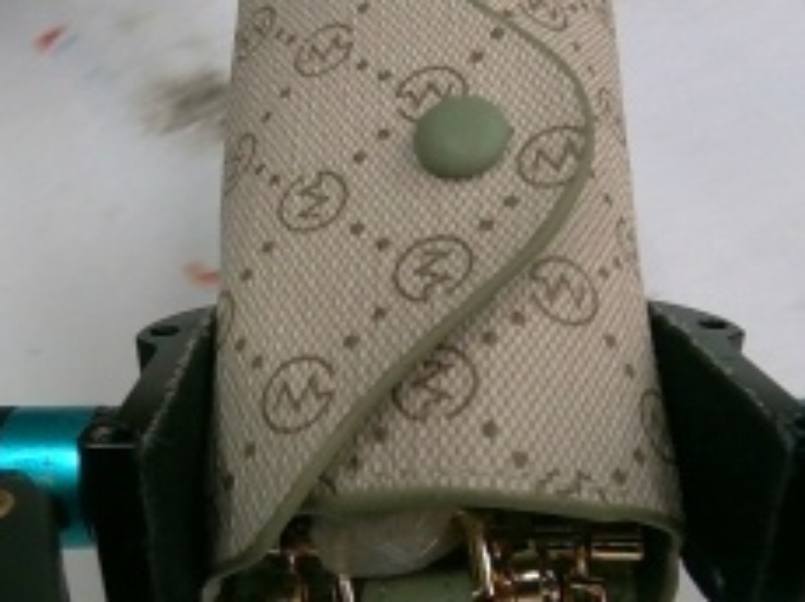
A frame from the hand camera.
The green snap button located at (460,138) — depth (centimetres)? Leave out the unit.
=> 9.1
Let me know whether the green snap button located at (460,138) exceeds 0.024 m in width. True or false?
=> false
